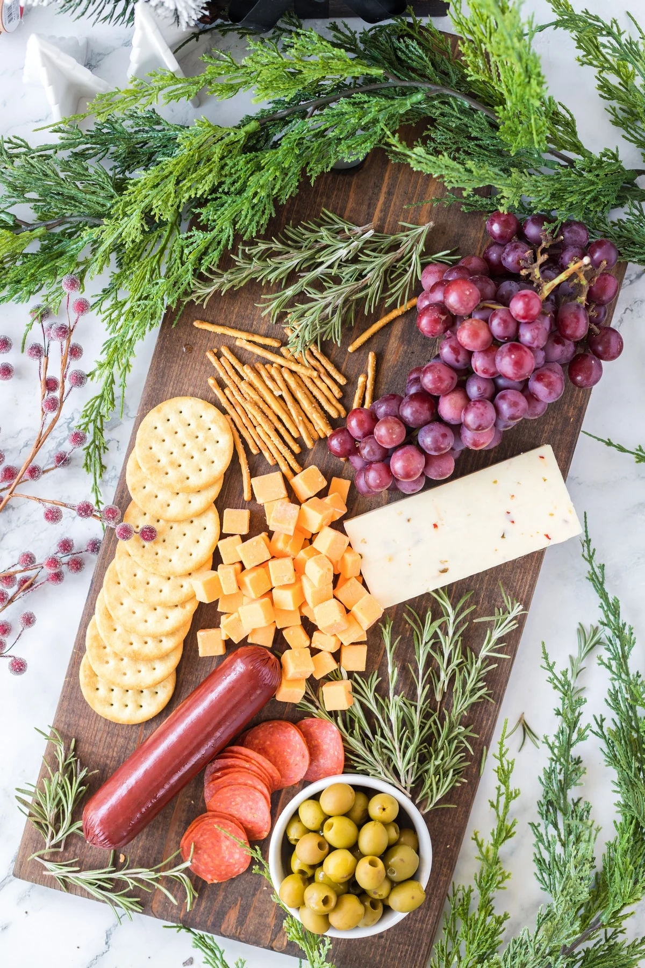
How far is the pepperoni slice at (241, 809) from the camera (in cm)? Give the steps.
Endpoints: (214, 794), (269, 831)
Real size ≈ 4.2 cm
Size in the image = √((269 − 214)² + (831 − 794)²) = 66 px
Focal length ≈ 1380 px
Distance = focal length × real size / size in the image = 1380 × 4.2 / 66 = 87.8 cm
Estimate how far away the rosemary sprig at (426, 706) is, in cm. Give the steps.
Endpoints: (351, 763), (523, 607)
Real size ≈ 15.1 cm
Size in the image = √((523 − 351)² + (763 − 607)²) = 232 px
Distance = focal length × real size / size in the image = 1380 × 15.1 / 232 = 89.8 cm
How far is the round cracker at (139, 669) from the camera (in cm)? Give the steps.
Endpoints: (86, 635), (178, 662)
Real size ≈ 6.3 cm
Size in the image = √((178 − 86)² + (662 − 635)²) = 96 px
Distance = focal length × real size / size in the image = 1380 × 6.3 / 96 = 90.6 cm
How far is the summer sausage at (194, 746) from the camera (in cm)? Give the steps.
Endpoints: (272, 654), (88, 841)
Real size ≈ 16.5 cm
Size in the image = √((272 − 88)² + (841 − 654)²) = 262 px
Distance = focal length × real size / size in the image = 1380 × 16.5 / 262 = 86.9 cm
